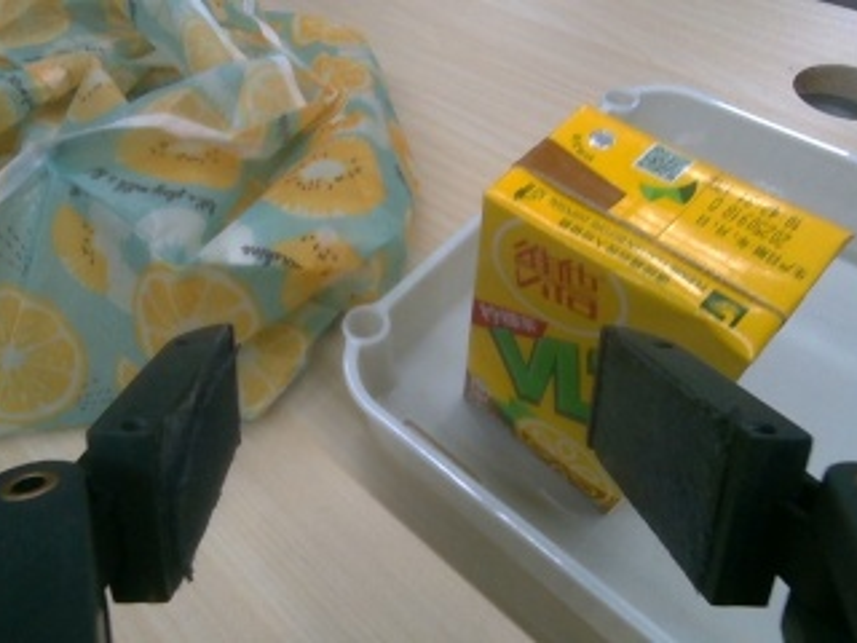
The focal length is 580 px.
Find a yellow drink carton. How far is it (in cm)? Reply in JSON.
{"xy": [630, 239], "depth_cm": 11.9}
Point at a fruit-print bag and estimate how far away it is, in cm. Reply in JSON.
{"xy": [121, 180], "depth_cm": 19.3}
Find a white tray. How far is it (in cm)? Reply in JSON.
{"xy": [839, 371], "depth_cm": 21.6}
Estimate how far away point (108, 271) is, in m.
0.20
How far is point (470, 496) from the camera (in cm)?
16.4
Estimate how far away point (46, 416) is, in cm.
22.1
